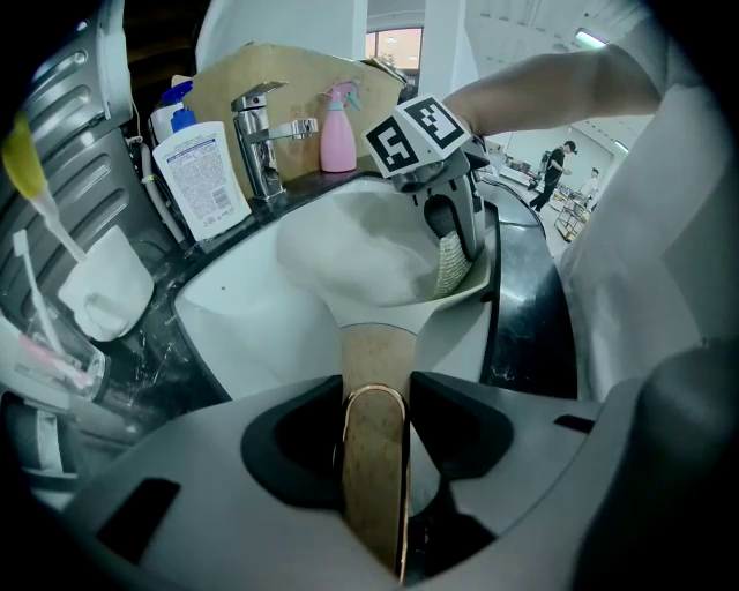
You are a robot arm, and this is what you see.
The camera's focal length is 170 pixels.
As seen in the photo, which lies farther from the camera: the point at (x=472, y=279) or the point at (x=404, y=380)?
point at (x=472, y=279)

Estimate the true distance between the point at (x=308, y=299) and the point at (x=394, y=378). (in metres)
0.165

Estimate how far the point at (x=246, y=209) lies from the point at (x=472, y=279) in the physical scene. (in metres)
0.329

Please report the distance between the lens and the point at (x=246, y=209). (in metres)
0.215

